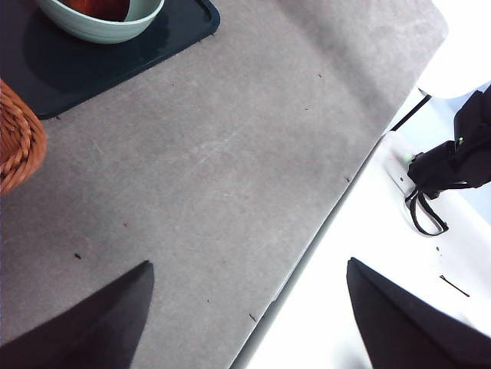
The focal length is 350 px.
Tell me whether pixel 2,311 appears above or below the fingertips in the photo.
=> below
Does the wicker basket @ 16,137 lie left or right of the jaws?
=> left
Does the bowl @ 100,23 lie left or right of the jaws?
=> left
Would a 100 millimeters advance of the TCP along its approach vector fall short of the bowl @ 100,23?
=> yep
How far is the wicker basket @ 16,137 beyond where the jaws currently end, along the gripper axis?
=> 4.8 inches
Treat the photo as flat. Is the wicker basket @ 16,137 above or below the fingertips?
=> above
